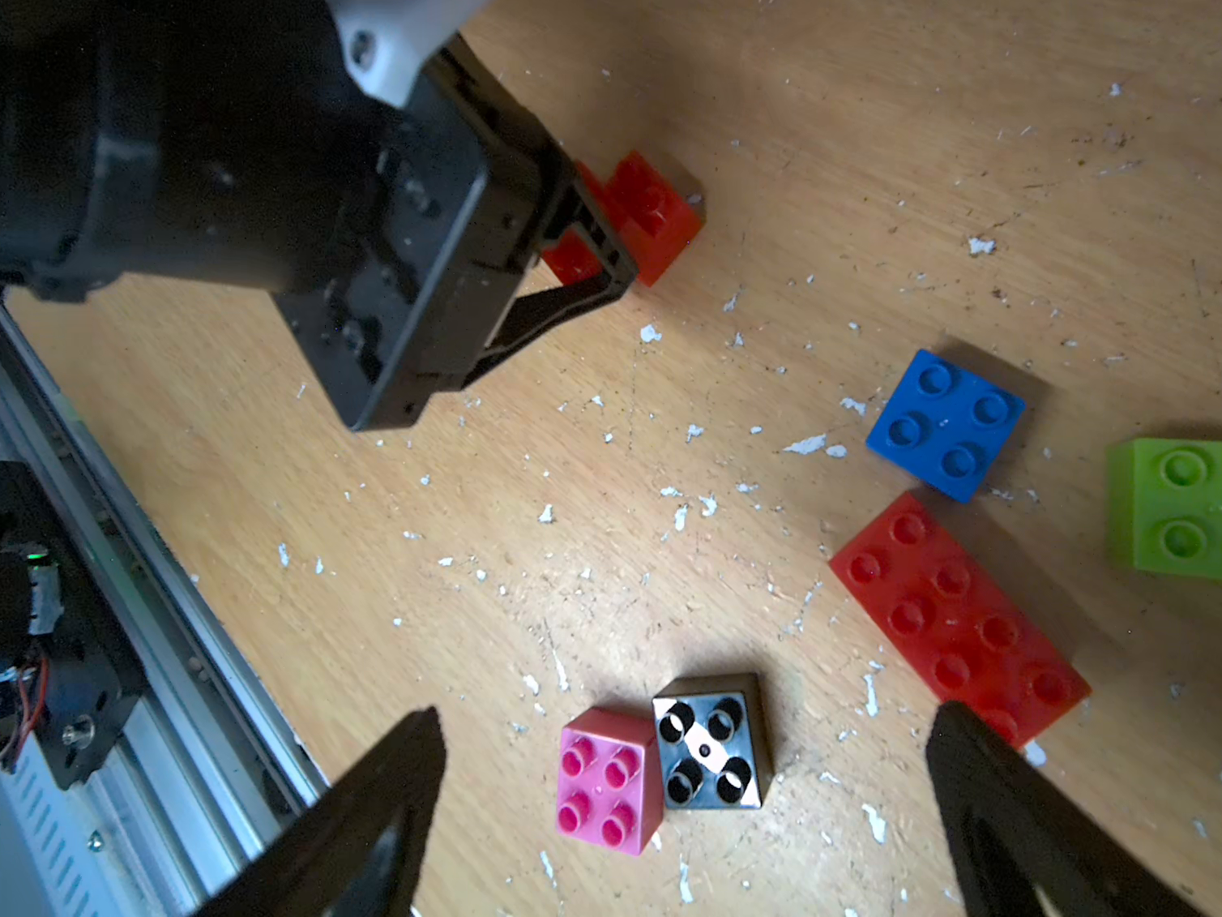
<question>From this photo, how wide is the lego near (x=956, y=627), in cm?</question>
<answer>3 cm.</answer>
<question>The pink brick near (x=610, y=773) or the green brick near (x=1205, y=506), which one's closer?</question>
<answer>The green brick.</answer>
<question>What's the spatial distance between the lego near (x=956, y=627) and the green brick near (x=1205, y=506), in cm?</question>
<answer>6 cm.</answer>
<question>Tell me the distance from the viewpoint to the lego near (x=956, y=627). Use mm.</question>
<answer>150 mm.</answer>
